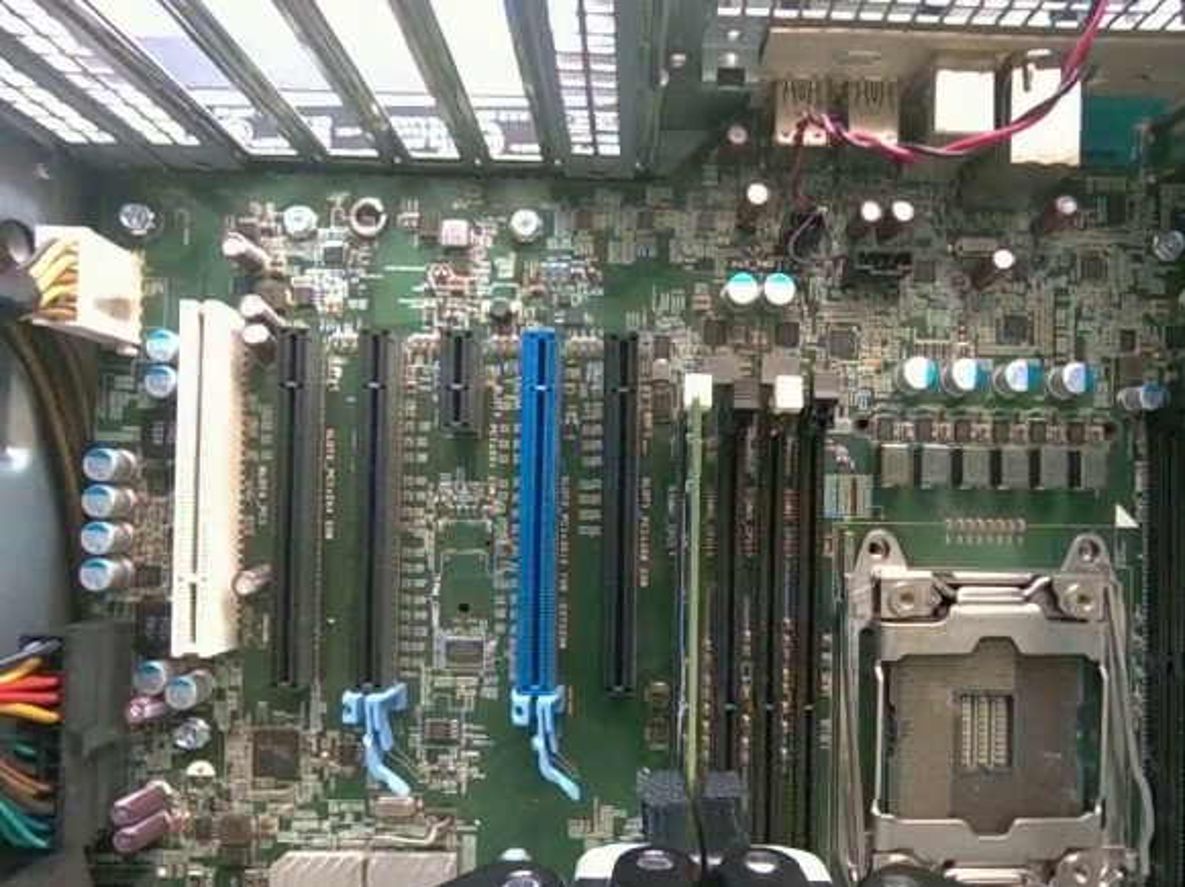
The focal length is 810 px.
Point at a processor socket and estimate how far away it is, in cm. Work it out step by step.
Location: (990, 718)
Opposite edges: (868, 737), (1130, 718)
Span in pixels = √((1130 − 868)² + (737 − 718)²) = 263 px
Physical span ≈ 7.1 cm
Depth = focal length × physical span ÷ span in pixels = 810 × 7.1 ÷ 263 = 21.9 cm
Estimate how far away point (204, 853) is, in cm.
20.4
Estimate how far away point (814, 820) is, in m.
0.206
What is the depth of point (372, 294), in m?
0.209
